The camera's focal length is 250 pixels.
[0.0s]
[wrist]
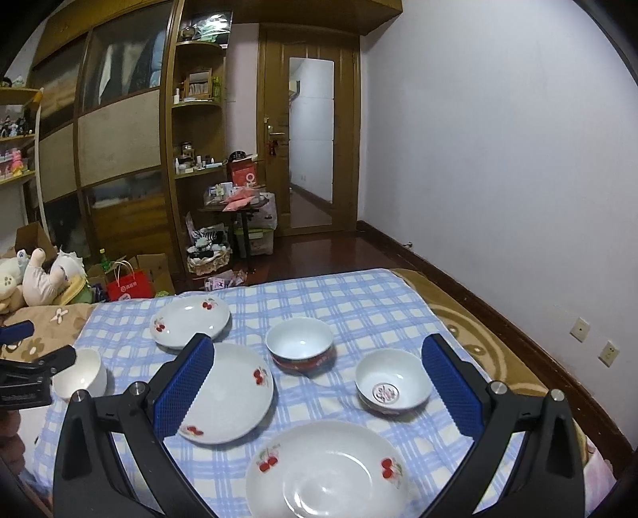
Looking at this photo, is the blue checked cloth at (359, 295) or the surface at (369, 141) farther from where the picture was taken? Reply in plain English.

Between the surface at (369, 141) and the blue checked cloth at (359, 295), the one that lies farther from the camera is the surface at (369, 141).

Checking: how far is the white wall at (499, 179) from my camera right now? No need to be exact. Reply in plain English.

In camera coordinates, the white wall at (499, 179) has a depth of 0.9 meters.

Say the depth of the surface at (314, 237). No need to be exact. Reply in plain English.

The distance from the camera to the surface at (314, 237) is 2.2 meters.

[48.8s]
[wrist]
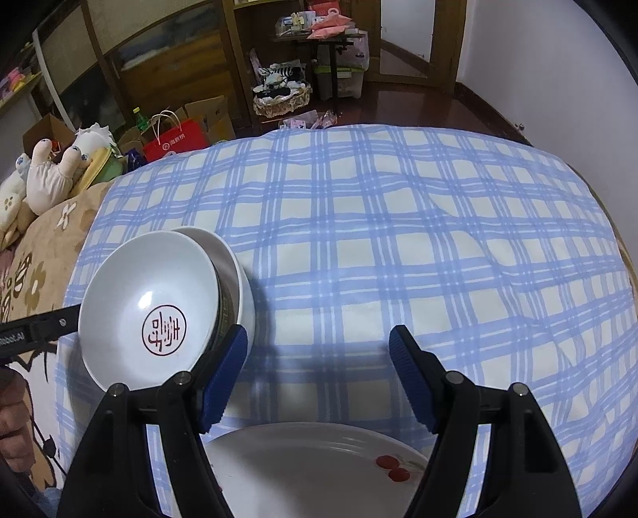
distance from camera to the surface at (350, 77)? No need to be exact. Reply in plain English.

The distance between the lens and the surface at (350, 77) is 1.1 meters.

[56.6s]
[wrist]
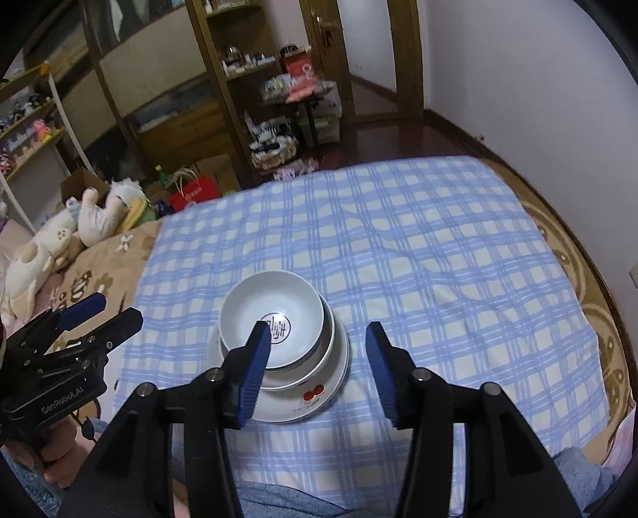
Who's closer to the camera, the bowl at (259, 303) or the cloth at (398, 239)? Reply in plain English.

From the camera's viewpoint, the closer of the bowl at (259, 303) and the cloth at (398, 239) is the bowl.

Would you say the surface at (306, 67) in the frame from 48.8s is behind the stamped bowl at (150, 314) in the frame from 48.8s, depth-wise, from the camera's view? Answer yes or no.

Yes.

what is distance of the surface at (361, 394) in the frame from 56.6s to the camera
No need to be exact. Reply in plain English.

The distance between the camera and the surface at (361, 394) in the frame from 56.6s comes out to 0.3 meters.

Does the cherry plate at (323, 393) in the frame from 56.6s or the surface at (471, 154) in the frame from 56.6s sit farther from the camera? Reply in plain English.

Of the cherry plate at (323, 393) in the frame from 56.6s and the surface at (471, 154) in the frame from 56.6s, the one farther from the camera is the surface at (471, 154) in the frame from 56.6s.

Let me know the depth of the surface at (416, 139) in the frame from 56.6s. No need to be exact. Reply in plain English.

The surface at (416, 139) in the frame from 56.6s lies at roughly 1.6 meters from the camera.

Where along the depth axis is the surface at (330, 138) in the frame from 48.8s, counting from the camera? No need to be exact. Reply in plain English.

The surface at (330, 138) in the frame from 48.8s lies at roughly 0.3 meters from the camera.

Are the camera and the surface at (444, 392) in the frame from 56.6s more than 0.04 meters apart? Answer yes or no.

Yes.

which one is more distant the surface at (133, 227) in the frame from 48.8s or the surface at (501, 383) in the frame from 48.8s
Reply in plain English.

Comparing how far the surface at (133, 227) in the frame from 48.8s and the surface at (501, 383) in the frame from 48.8s are from the camera, the farther is the surface at (133, 227) in the frame from 48.8s.

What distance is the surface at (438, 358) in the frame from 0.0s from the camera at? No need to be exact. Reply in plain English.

In camera coordinates, the surface at (438, 358) in the frame from 0.0s has a depth of 0.1 meters.

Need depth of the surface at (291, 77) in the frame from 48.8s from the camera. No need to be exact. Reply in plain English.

The surface at (291, 77) in the frame from 48.8s has a depth from the camera of 0.9 meters.

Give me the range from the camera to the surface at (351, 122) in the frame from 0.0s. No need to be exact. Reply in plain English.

In camera coordinates, the surface at (351, 122) in the frame from 0.0s has a depth of 1.9 meters.

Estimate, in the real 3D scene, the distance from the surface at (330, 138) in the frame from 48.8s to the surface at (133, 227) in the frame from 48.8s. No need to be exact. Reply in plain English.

The straight-line distance between the surface at (330, 138) in the frame from 48.8s and the surface at (133, 227) in the frame from 48.8s is 0.3 meters.

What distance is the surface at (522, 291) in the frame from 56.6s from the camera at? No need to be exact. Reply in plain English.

Measured from the camera, the surface at (522, 291) in the frame from 56.6s is 0.3 meters away.

